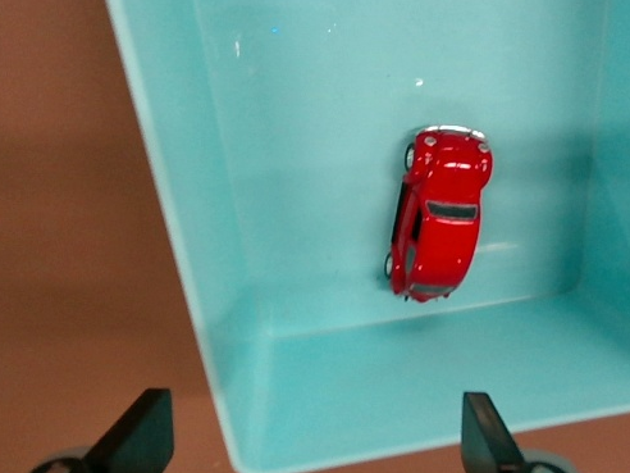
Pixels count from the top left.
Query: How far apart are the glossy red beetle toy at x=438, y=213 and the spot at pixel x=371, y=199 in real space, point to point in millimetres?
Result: 46
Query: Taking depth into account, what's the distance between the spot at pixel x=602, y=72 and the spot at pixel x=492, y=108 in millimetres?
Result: 67
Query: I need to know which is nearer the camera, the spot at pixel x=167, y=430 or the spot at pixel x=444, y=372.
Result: spot at pixel x=167, y=430
